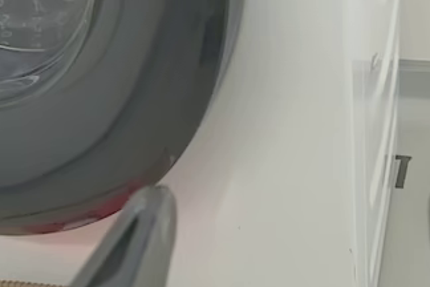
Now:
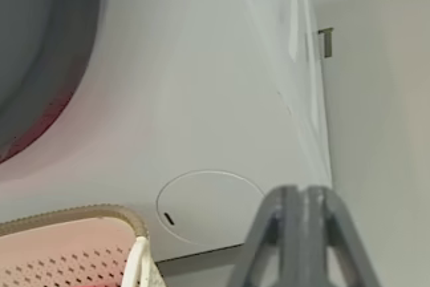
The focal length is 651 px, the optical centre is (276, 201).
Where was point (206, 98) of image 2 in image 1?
[273, 232]
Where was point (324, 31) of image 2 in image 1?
[401, 157]
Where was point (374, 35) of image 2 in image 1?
out of view
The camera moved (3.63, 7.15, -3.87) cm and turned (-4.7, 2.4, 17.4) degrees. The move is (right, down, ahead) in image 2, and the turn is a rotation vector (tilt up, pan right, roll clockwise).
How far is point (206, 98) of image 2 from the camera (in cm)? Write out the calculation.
Match in image 1: (273, 232)
Lens distortion: small
Without the rotation = (273, 232) rotated by (4.7, -2.4, -17.4) degrees = (247, 183)
Shift in y = 183 - 98 = 85 px
Pixels from centre = 183 - 201 = -18 px
Depth = (focal length × move down - pixels from centre × move ahead) / shift = (651 × 7.15 - (-18) × (-3.87)) / 85 = (4654.65 - 69.66) / 85 = 4584.99 / 85 = 53.9 cm
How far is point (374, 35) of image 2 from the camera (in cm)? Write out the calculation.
Match in image 1: out of view, so can't triangulate
Depth ≈ 95.4 cm
